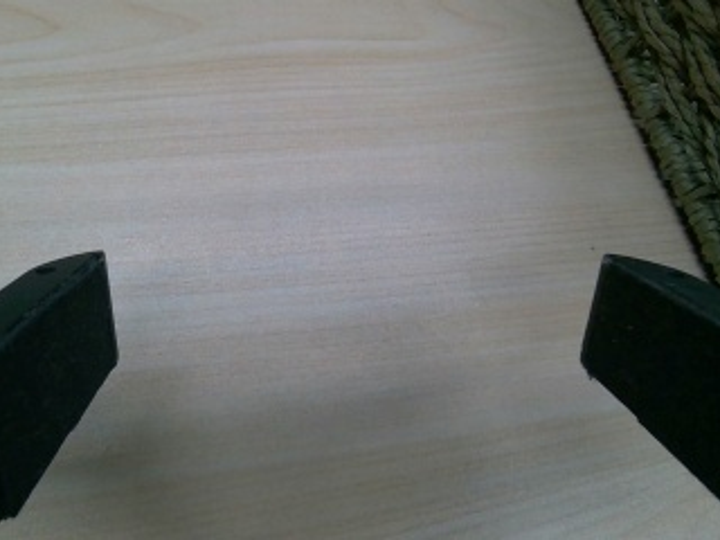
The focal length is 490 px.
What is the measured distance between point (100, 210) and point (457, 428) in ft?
0.366

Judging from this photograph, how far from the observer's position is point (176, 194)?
134mm

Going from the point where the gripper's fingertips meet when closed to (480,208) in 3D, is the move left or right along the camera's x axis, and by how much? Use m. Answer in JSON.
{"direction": "right", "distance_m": 0.037}

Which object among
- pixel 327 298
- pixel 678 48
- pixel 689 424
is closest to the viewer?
pixel 689 424

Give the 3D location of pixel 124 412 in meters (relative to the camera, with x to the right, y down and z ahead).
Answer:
(-0.056, 0.034, 0.110)

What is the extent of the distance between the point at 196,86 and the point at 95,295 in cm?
9.5

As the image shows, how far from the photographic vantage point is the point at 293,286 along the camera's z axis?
0.432 ft

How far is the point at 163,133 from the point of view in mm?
141

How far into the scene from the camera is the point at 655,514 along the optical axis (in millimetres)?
130

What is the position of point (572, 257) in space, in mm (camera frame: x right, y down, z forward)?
(64, -4, 155)

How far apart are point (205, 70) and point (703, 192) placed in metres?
0.160

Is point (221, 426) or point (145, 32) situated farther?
point (145, 32)

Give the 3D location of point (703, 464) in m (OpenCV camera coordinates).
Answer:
(0.050, 0.029, 0.076)

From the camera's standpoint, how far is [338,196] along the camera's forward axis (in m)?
0.146

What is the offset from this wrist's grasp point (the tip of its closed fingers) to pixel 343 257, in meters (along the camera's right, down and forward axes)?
(-0.004, -0.006, 0.026)

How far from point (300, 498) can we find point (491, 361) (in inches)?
2.43

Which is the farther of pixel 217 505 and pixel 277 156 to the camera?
pixel 277 156

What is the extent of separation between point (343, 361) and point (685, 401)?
2.86 inches

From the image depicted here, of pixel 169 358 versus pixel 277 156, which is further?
pixel 277 156

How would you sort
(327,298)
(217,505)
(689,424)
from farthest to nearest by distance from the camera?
(327,298) > (217,505) > (689,424)

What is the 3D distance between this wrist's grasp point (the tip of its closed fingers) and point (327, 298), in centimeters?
2.3

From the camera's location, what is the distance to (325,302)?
0.433 ft

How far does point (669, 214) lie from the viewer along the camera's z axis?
170 mm

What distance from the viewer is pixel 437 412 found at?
0.418 ft

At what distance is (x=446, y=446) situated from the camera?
12.5 centimetres

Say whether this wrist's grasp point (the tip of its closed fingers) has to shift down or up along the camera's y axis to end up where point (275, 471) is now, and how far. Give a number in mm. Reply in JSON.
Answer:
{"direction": "down", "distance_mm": 45}

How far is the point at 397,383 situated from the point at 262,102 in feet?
0.313
